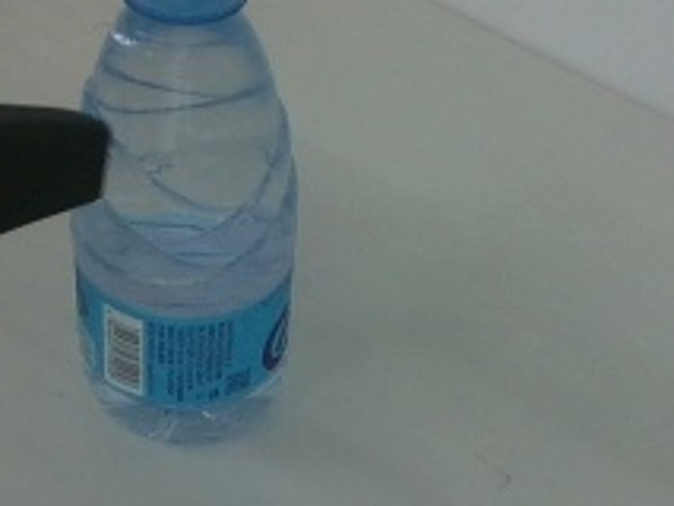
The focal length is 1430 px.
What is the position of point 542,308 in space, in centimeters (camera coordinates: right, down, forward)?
(7.5, 2.0, 52.1)

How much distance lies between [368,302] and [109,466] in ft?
0.385

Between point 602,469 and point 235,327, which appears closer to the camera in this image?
point 235,327

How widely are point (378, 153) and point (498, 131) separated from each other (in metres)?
0.056

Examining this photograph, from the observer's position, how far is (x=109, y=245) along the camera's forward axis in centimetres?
39.5

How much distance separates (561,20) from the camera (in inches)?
24.77

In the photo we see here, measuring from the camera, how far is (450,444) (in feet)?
1.538

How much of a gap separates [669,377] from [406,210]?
0.121 m

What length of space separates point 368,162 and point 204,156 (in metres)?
0.202

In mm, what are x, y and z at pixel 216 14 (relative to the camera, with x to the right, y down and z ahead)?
(-29, -58, 354)

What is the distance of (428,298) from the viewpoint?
519 millimetres

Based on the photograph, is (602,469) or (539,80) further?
(539,80)

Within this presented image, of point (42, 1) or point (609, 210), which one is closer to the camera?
point (609, 210)

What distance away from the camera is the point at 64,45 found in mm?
604

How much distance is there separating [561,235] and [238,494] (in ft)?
0.593

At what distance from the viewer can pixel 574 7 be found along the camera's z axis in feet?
2.039

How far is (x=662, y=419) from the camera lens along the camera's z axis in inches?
19.16

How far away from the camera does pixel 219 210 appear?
386 mm

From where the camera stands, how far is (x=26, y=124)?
31.5 centimetres

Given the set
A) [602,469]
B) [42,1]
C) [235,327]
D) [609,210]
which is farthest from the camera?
[42,1]

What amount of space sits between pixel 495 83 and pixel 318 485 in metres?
0.239

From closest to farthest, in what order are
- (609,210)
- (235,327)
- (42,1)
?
(235,327)
(609,210)
(42,1)

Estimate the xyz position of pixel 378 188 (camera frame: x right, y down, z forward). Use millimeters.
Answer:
(16, -25, 561)
